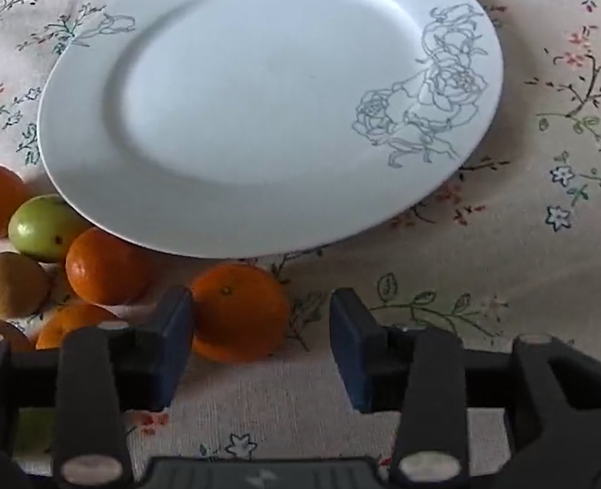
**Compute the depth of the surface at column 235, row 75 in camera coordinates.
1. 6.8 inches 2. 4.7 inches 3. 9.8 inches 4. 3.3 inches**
3. 9.8 inches

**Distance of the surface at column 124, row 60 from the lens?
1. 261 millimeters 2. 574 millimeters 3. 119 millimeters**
1. 261 millimeters

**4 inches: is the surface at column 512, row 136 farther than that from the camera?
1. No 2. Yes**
2. Yes

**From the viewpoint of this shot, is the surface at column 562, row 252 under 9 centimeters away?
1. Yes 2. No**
2. No

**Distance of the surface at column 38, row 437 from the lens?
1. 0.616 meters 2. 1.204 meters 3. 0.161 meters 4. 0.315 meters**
3. 0.161 meters

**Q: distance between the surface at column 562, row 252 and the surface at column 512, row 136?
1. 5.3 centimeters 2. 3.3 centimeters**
1. 5.3 centimeters

